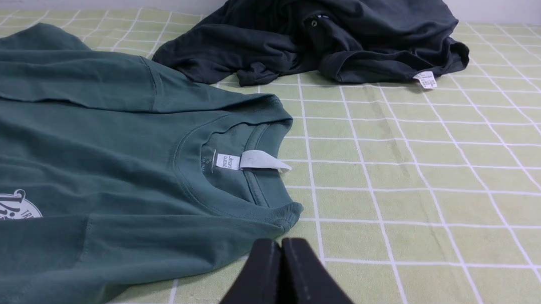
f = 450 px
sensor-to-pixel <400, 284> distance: 30 centimeters.
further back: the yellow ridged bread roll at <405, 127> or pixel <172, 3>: Not visible.
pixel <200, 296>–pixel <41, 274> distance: 10 centimeters.
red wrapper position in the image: Not in frame.
